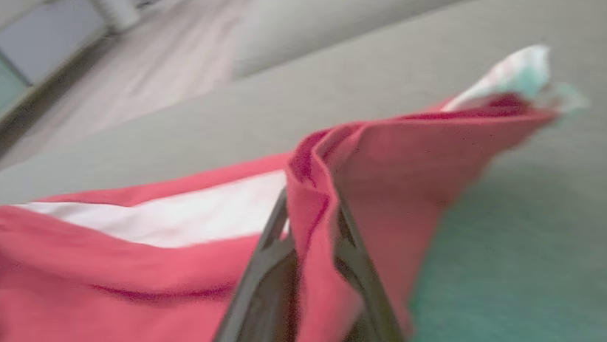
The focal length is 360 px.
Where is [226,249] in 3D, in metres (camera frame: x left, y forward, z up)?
(0.033, 0.155, -0.033)

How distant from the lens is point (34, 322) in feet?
0.511

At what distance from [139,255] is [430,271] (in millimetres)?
127

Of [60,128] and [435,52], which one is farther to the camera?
[60,128]

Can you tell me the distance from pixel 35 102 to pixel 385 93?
2.735m

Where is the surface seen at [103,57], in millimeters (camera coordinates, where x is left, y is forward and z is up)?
(1493, 2693, 847)

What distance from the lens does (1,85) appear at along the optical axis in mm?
1952

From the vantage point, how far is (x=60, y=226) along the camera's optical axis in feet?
0.634

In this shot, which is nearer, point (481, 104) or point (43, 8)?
point (481, 104)

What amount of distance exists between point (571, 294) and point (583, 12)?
0.188 metres

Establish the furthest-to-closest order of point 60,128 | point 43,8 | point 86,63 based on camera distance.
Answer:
point 86,63 > point 43,8 > point 60,128

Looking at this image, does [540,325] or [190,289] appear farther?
[190,289]

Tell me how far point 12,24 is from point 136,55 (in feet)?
2.222

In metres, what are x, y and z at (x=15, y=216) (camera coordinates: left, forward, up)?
(0.158, 0.199, -0.025)

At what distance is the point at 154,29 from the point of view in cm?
266.4

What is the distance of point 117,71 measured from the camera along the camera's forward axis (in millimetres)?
2220

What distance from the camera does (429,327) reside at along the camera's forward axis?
0.125 meters

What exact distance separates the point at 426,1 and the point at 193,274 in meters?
0.432

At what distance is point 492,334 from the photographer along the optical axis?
0.116 m

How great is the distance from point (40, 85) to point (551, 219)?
2.696 meters

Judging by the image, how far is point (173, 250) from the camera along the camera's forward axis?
168 millimetres

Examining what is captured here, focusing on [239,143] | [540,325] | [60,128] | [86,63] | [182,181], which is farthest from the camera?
[86,63]

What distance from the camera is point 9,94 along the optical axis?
1987 millimetres
